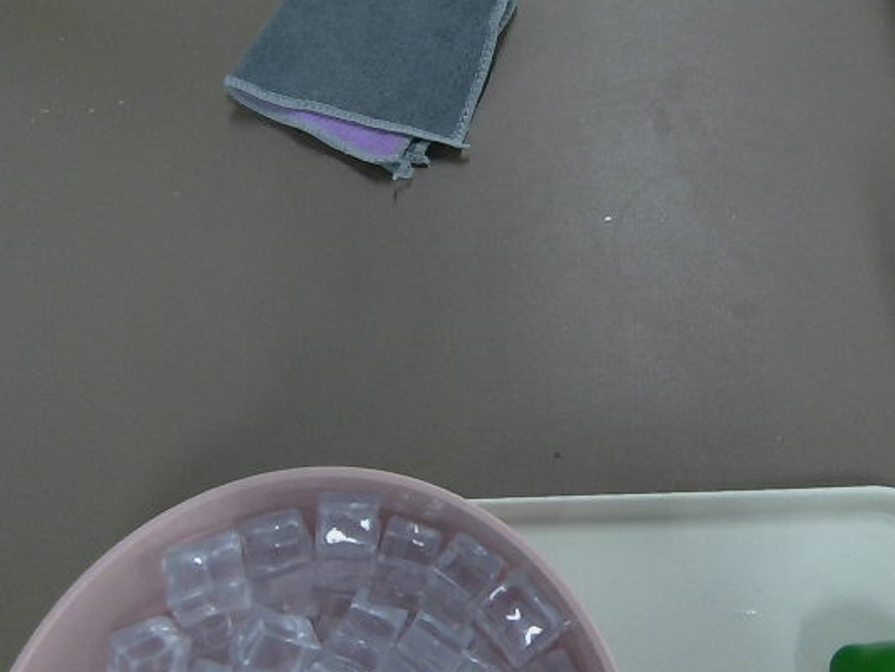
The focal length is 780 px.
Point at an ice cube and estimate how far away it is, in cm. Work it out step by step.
Pixel: (207, 587)
Edges: (194, 541), (216, 616)
Size in pixels = √((216 − 194)² + (616 − 541)²) = 78 px
True size ≈ 2.7 cm
Distance from the camera = focal length × true size ÷ size in pixels = 780 × 2.7 ÷ 78 = 27.0 cm
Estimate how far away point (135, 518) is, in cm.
35.3
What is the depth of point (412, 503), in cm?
25.6
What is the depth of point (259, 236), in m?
0.40
